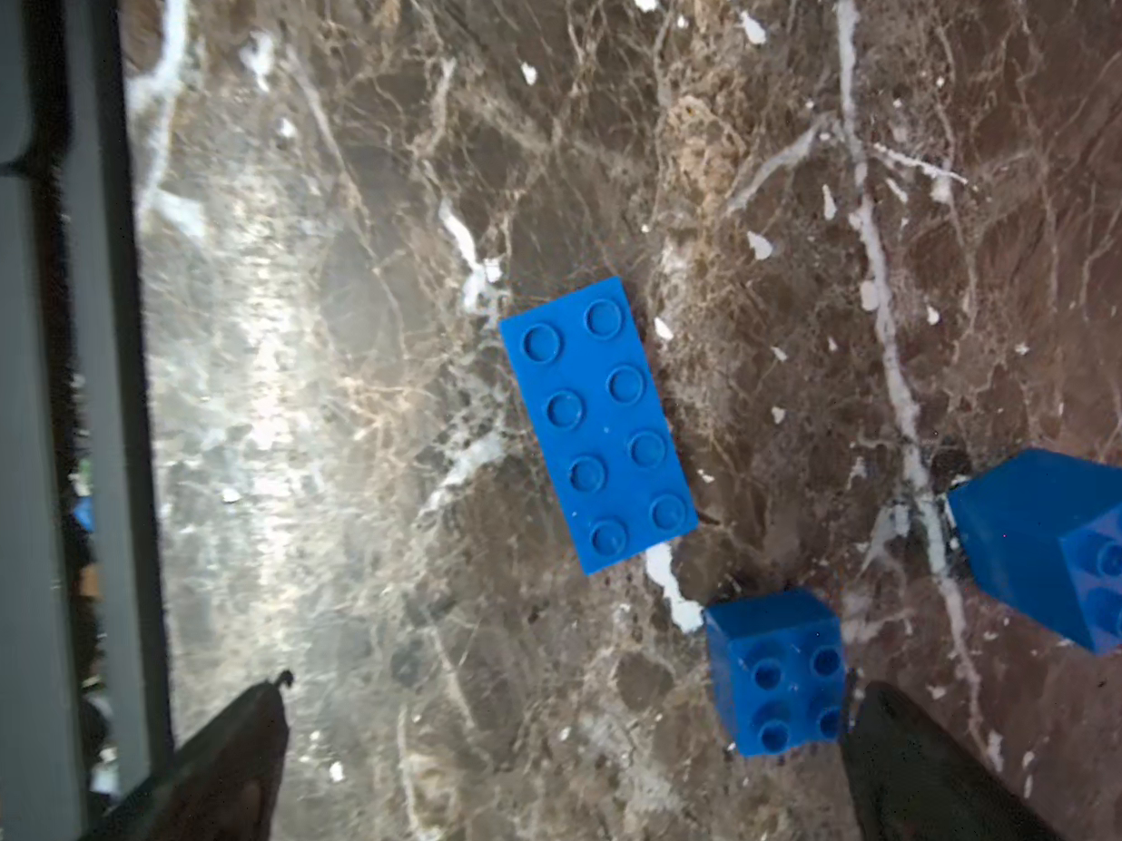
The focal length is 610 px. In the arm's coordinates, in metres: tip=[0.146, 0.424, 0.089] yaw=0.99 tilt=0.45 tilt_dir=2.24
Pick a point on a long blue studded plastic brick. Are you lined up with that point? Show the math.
Long blue studded plastic brick: pixel (575, 350)
Spot straight below the gripper: (526, 544)
Error right in the picture ≈ 0.009 m
Error up in the picture ≈ 0.052 m
Picture right, in the arm's axes = (cos(yaw), sin(yaw)) = (cos(0.99), sin(0.99)) = (0.549, 0.836)
Picture up, in the arm's axes = (-sin(yaw), cos(yaw)) = (-0.836, 0.549)
Move = error right * picture right + error up * picture up = 0.009 * (0.549, 0.836) + 0.052 * (-0.836, 0.549) = (-0.039, 0.036) m
Goal = tip + move = (0.146, 0.424) + (-0.039, 0.036) = (0.107, 0.460) m
Distance to move = sqrt((-0.039)^2 + 0.036^2) = 0.053 m
Lined up (within 0.02 m)? 0.053 >= 0.02, so no
